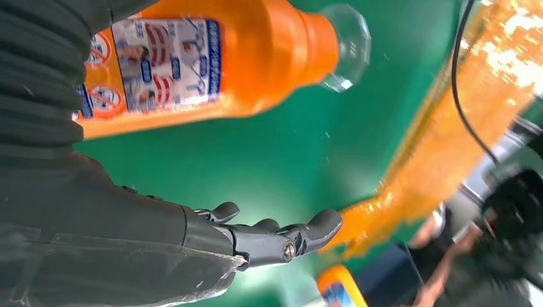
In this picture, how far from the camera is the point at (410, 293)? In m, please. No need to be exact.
roughly 0.73 meters
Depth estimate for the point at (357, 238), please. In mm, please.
roughly 631 millimeters
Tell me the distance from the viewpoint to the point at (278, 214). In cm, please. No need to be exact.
roughly 42 centimeters
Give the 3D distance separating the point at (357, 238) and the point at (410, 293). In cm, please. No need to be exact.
roughly 27 centimeters
